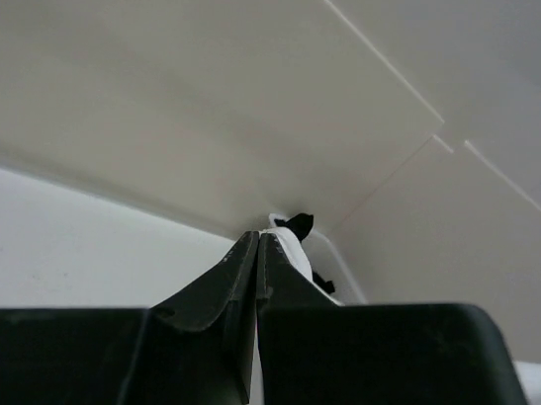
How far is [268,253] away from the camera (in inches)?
4.65

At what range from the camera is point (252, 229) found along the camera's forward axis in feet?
3.29

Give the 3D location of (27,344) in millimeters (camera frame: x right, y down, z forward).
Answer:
(-20, 12, 32)

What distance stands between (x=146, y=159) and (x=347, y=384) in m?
0.77

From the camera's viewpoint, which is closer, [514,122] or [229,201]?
[229,201]

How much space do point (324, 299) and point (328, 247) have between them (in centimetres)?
103.2

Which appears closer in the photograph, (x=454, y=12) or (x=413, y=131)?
(x=454, y=12)

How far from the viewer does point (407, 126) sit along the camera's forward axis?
0.93 meters

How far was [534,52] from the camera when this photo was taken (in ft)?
2.98

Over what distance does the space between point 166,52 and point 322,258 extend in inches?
27.32

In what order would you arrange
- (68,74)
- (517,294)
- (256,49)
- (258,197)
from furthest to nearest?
(258,197)
(517,294)
(256,49)
(68,74)

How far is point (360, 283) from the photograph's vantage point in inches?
40.23

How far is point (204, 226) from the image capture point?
0.92 metres

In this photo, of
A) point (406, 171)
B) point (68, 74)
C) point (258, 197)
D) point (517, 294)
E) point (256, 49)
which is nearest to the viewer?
point (68, 74)

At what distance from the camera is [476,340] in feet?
0.10

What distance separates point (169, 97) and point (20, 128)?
0.820ft

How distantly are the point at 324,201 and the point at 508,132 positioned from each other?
1.869ft

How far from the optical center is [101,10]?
1.820 feet

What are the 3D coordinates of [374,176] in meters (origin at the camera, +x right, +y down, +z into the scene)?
(0.274, -0.069, 1.017)

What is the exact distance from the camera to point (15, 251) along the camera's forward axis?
0.55m

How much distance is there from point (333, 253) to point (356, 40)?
0.58m

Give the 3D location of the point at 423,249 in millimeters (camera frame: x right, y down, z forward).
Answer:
(368, 113, 924)

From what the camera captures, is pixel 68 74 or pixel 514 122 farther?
pixel 514 122
